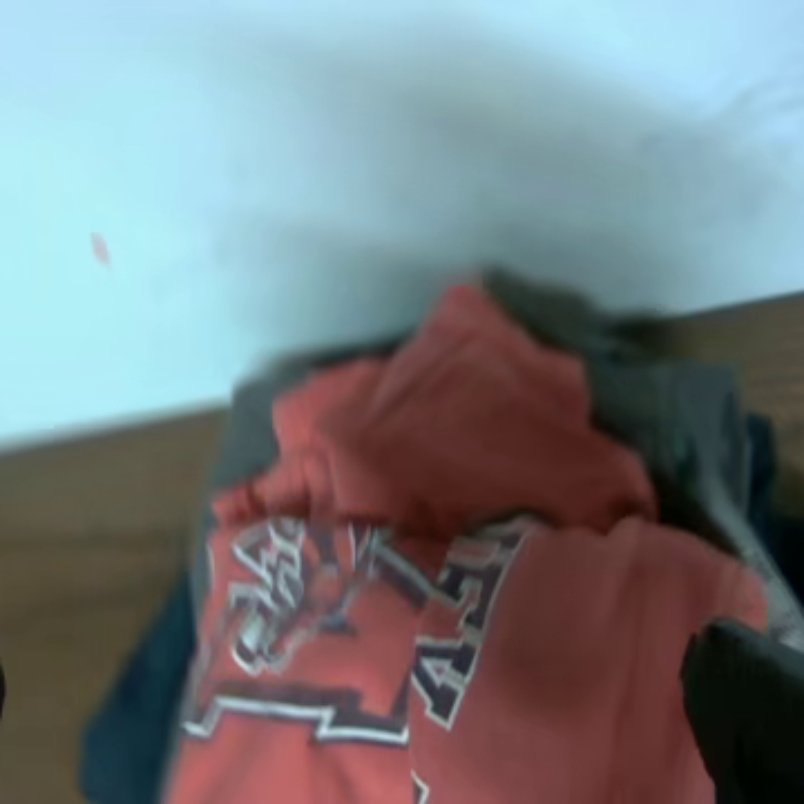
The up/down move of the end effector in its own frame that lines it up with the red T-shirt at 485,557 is 69 millimeters down.
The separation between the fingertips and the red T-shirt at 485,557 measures 137 millimeters.
